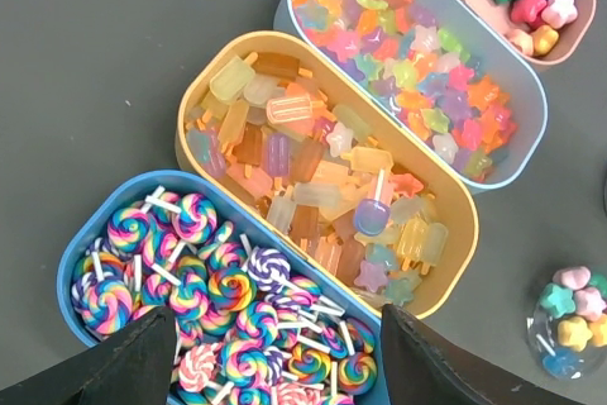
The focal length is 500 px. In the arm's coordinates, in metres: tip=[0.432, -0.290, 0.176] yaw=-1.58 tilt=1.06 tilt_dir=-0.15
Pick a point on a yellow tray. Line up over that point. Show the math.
Yellow tray: at (194, 90)
Spot straight below the gripper: (219, 330)
Error right in the picture ≈ -0.021 m
Error up in the picture ≈ 0.126 m
Picture right, in the arm's axes = (cos(yaw), sin(yaw)) = (cos(-1.58), sin(-1.58)) = (-0.009, -1.000)
Picture up, in the arm's axes = (-sin(yaw), cos(yaw)) = (1.000, -0.009)
Move = error right × picture right + error up × picture up = -0.021 × (-0.009, -1.000) + 0.126 × (1.000, -0.009) = (0.126, 0.020) m
Goal = tip + move = (0.432, -0.290) + (0.126, 0.020) = (0.558, -0.270) m
Distance to move = √(0.126² + 0.020²) = 0.128 m
Lined up before the move (within 0.02 m)? 0.128 ≥ 0.02, so no
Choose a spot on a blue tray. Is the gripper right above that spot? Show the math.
Blue tray: at (84, 330)
Spot straight below the gripper: (219, 330)
Error right in the picture ≈ -0.070 m
Error up in the picture ≈ -0.002 m
Picture right, in the arm's axes = (cos(yaw), sin(yaw)) = (cos(-1.58), sin(-1.58)) = (-0.009, -1.000)
Picture up, in the arm's axes = (-sin(yaw), cos(yaw)) = (1.000, -0.009)
Move = error right × picture right + error up × picture up = -0.070 × (-0.009, -1.000) + (-0.002) × (1.000, -0.009) = (-0.001, 0.070) m
Goal = tip + move = (0.432, -0.290) + (-0.001, 0.070) = (0.431, -0.220) m
Distance to move = √((-0.001)² + 0.070²) = 0.070 m
Lined up (within 0.02 m)? 0.070 ≥ 0.02, so no
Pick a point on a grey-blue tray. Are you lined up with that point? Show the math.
Grey-blue tray: at (520, 166)
Spot straight below the gripper: (219, 330)
Error right in the picture ≈ 0.188 m
Error up in the picture ≈ 0.105 m
Picture right, in the arm's axes = (cos(yaw), sin(yaw)) = (cos(-1.58), sin(-1.58)) = (-0.009, -1.000)
Picture up, in the arm's axes = (-sin(yaw), cos(yaw)) = (1.000, -0.009)
Move = error right × picture right + error up × picture up = 0.188 × (-0.009, -1.000) + 0.105 × (1.000, -0.009) = (0.103, -0.189) m
Goal = tip + move = (0.432, -0.290) + (0.103, -0.189) = (0.535, -0.479) m
Distance to move = √(0.103² + (-0.189)²) = 0.215 m
Lined up (within 0.02 m)? 0.215 ≥ 0.02, so no
